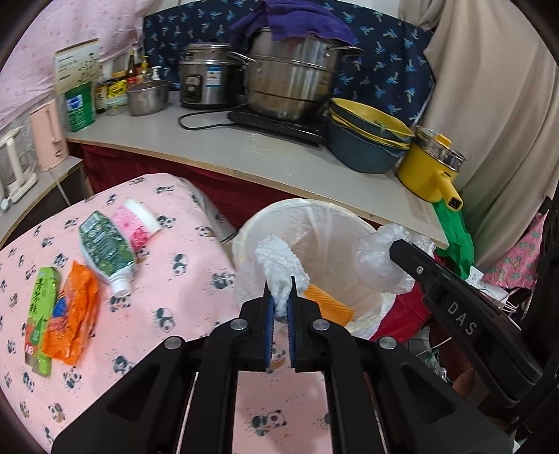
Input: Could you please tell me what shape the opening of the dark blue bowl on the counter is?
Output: The opening of the dark blue bowl is round.
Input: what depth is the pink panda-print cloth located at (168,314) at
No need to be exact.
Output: 22 cm.
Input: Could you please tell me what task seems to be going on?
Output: A gripper seems to be handling a crumpled translucent plastic bag over a white bin.
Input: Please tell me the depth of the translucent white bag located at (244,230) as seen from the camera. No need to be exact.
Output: 31 cm.
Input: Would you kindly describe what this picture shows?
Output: A black gripper reaches over a table with a pink patterned cloth toward a white bin and crumpled plastic, with bottles and packets on the left and pots and bowls on a counter behind.
